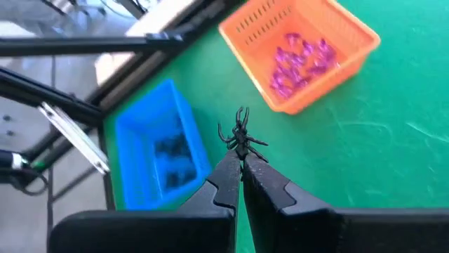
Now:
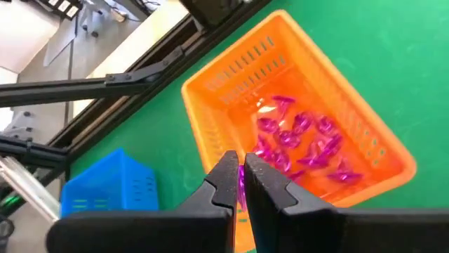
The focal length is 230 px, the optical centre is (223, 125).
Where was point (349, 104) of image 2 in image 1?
[339, 17]
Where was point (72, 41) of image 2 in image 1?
hidden
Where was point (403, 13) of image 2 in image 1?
out of view
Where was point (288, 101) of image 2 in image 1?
[295, 37]
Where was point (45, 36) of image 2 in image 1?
hidden
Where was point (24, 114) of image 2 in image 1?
[3, 119]
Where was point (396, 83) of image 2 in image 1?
[367, 15]
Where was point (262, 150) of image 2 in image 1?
[279, 70]
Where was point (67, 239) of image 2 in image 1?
on the gripper
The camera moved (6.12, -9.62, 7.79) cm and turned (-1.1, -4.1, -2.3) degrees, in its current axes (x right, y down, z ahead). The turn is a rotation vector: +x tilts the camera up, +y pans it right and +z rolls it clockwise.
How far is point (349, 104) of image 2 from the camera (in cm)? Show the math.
Match in image 1: (339, 17)
Lens distortion: small
Without the rotation = (339, 17) rotated by (1.1, 4.1, 2.3) degrees = (366, 12)
Shift in y = 12 − 104 = -92 px
Pixels from centre = 12 − 125 = -113 px
Depth = (focal length × move down − pixels from centre × move ahead) / shift = (230 × (-9.62) − (-113) × 7.79) / (-92) = (-2212.6 − (-880.27)) / (-92) = -1332.33 / (-92) = 14.5 cm
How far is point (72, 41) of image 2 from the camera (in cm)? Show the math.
Match in image 1: hidden, so can't triangulate
Depth ≈ 312.9 cm
